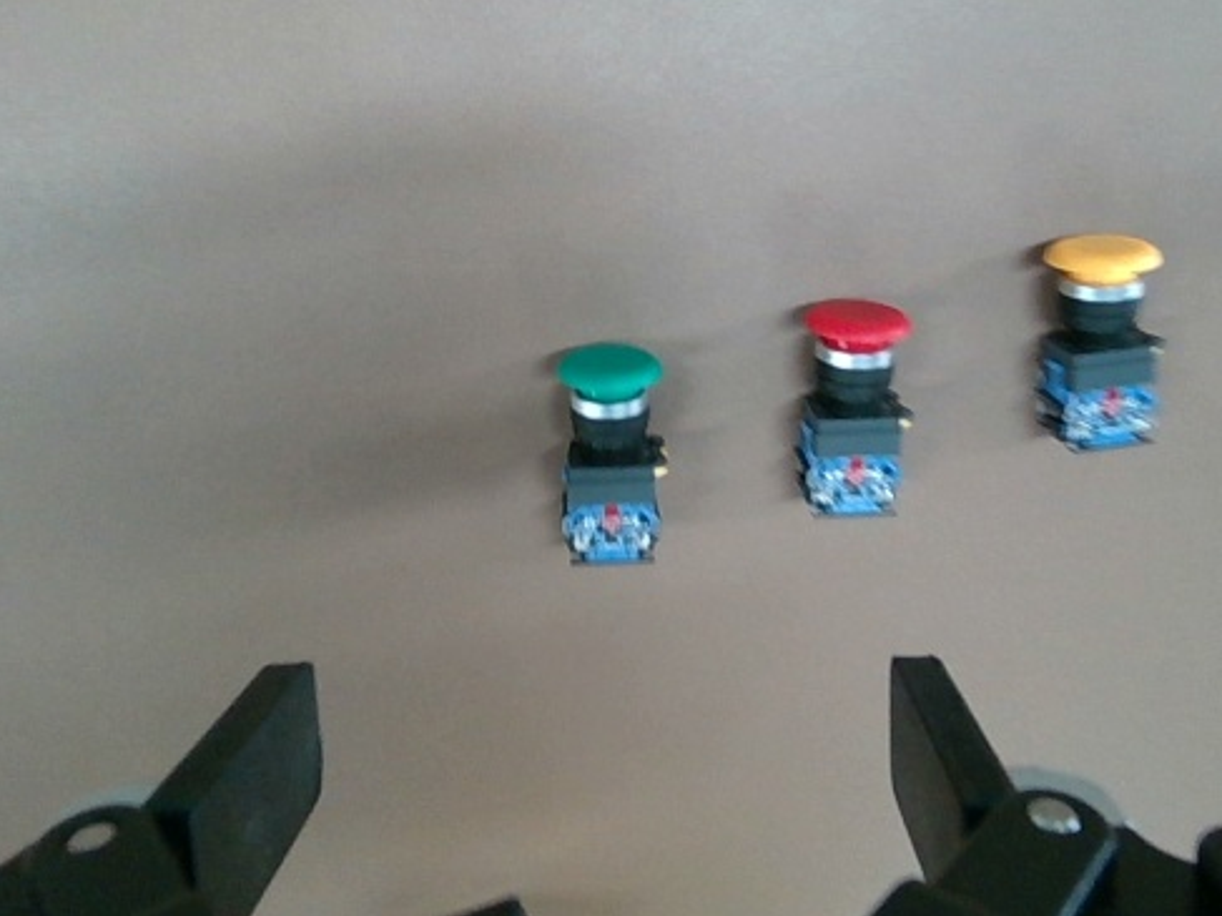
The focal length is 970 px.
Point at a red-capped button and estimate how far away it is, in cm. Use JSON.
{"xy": [854, 324], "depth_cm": 35.0}
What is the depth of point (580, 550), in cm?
36.4
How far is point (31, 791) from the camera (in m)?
0.40
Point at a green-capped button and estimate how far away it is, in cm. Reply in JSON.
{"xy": [598, 370], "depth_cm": 34.8}
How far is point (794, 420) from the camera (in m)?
0.38
